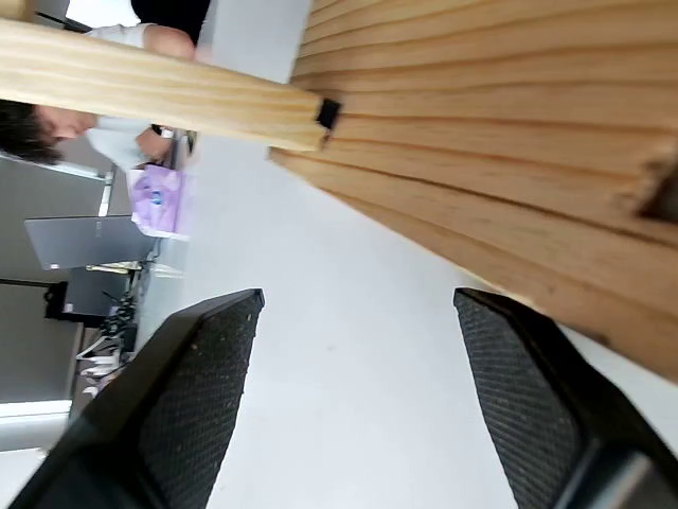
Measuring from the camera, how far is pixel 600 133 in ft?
0.223

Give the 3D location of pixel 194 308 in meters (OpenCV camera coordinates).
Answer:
(-0.037, 0.008, 0.076)

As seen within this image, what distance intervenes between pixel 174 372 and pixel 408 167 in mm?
91

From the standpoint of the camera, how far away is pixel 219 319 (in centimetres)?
7.4

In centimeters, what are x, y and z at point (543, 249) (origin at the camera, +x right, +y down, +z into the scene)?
(4.4, -0.6, 7.3)

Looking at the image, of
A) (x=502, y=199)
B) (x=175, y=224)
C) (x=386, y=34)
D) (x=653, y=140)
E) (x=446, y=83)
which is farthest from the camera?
(x=175, y=224)

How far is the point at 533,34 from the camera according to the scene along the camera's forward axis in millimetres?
82

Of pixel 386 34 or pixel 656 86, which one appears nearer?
pixel 656 86

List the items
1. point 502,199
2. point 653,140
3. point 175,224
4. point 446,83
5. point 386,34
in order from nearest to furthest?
point 653,140, point 502,199, point 446,83, point 386,34, point 175,224

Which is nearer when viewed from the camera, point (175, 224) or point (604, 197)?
point (604, 197)

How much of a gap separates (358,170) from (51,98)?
0.400 feet

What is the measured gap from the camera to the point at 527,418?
62mm

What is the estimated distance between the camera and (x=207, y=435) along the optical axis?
0.068 metres

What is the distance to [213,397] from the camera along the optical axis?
0.070 meters

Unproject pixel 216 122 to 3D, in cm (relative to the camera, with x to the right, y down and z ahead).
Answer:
(-5.9, -6.8, 14.2)

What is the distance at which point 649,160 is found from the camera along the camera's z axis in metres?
0.060

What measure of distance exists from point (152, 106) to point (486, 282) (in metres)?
0.146

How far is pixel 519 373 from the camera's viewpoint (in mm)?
63

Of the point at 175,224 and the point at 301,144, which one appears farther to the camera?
the point at 175,224

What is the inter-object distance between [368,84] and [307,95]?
0.030 metres

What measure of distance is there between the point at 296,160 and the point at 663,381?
17.7 cm

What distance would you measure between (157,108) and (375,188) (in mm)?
97

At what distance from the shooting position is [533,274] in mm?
74
